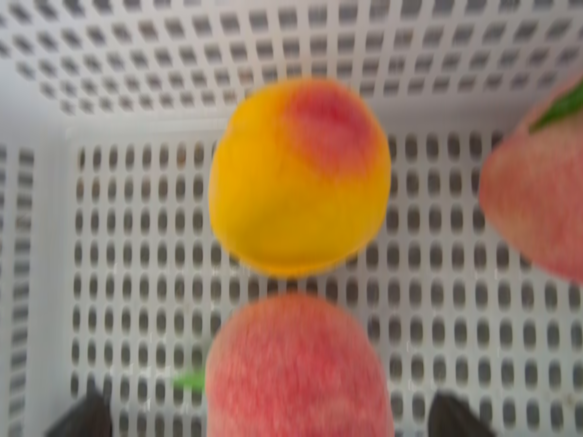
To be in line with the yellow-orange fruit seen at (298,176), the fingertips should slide 9 millimetres right.
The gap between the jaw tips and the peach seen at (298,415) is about 24 millimetres.
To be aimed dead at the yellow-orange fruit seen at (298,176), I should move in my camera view up.
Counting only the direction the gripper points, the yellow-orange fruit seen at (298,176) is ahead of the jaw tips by 44 millimetres.
